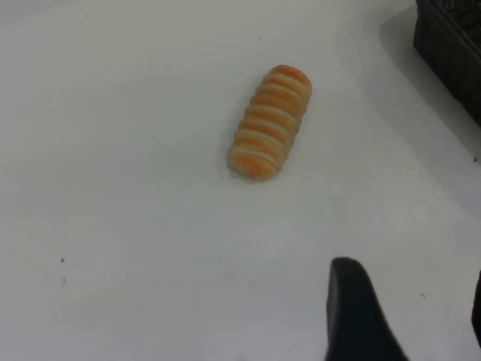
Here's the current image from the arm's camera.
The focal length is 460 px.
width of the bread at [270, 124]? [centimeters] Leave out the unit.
6.4
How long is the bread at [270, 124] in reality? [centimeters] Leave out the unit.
14.1
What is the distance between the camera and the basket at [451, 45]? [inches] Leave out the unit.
20.9
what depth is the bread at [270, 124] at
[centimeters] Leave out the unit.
50.4
